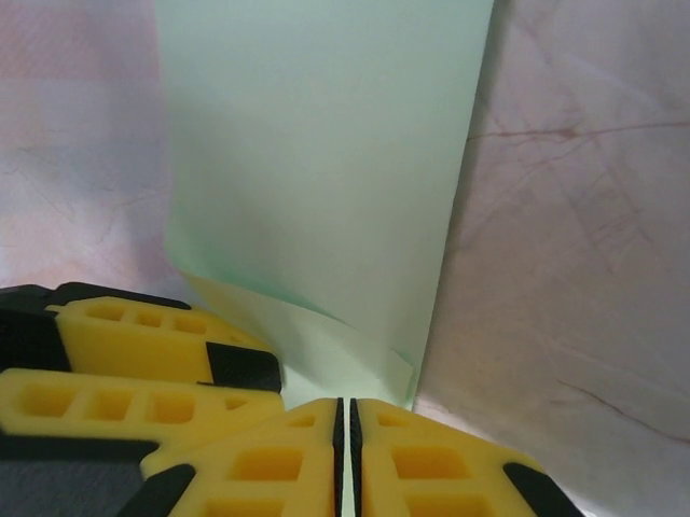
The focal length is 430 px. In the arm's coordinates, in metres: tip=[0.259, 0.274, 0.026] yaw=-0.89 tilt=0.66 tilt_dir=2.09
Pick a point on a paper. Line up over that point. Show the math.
Paper: at (317, 113)
Going straight down, the gripper lands at: (386, 382)
Gap right in the image ≈ -0.017 m
Gap up in the image ≈ 0.063 m
Image right, in the arm's axes = (cos(yaw), sin(yaw)) = (cos(-0.89), sin(-0.89)) = (0.629, -0.777)
Image up, in the arm's axes = (-sin(yaw), cos(yaw)) = (0.777, 0.629)
Move = gap right · image right + gap up · image up = -0.017 · (0.629, -0.777) + 0.063 · (0.777, 0.629) = (0.038, 0.053) m
Target = tip + move = (0.259, 0.274) + (0.038, 0.053) = (0.297, 0.327) m
Distance to move = √(0.038² + 0.053²) = 0.065 m
Lined up to begin with (within 0.02 m)? 0.065 ≥ 0.02, so no
